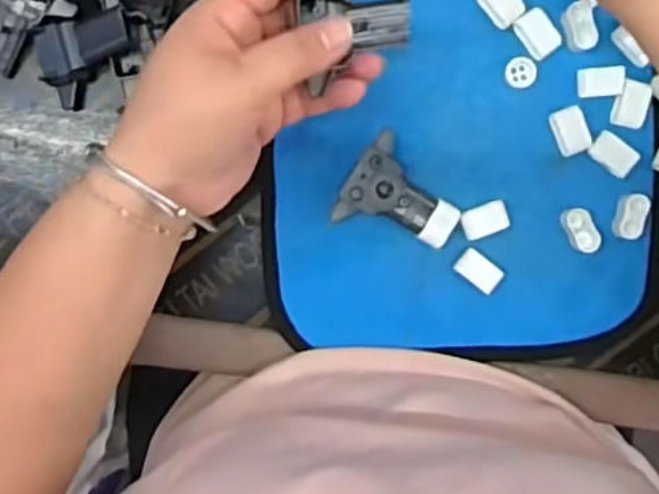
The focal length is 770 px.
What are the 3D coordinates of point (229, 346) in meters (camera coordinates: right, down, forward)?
(-0.056, 0.057, 0.436)

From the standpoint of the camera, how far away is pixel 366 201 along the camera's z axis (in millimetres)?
414

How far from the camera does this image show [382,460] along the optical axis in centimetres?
31.1

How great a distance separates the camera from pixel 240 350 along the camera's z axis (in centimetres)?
43.6

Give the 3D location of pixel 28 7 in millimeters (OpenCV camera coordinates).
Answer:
(-165, -132, 427)

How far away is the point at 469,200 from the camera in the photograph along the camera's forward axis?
0.436 metres

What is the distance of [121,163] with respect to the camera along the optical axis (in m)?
0.317

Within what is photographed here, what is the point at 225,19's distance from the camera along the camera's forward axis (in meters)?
0.332

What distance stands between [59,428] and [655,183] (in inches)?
13.43

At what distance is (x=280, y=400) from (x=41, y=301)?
5.28 inches

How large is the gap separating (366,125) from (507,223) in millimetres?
97

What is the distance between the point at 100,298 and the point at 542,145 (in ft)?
0.833

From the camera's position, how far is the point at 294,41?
0.314 m

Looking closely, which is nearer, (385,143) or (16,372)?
(16,372)

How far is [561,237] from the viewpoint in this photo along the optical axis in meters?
0.433

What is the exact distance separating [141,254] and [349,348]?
152 millimetres

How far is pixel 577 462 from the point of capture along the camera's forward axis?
0.332 m

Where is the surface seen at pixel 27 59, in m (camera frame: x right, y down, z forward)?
(-0.169, -0.105, 0.434)

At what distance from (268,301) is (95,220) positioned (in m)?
0.148

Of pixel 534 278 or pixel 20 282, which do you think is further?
pixel 534 278
